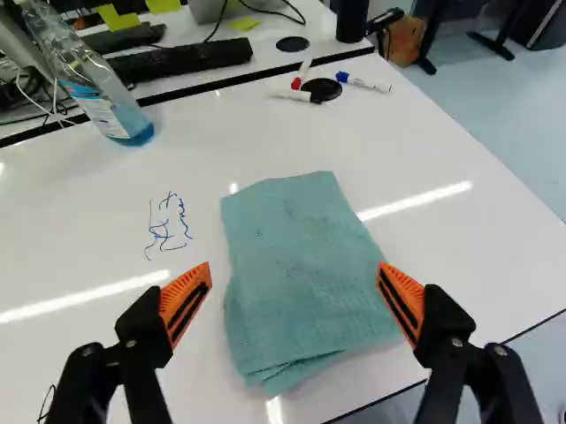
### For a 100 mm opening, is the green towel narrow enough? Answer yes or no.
No.

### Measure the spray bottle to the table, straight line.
Somewhere around 196 mm.

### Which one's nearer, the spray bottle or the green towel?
The green towel is the nearer one.

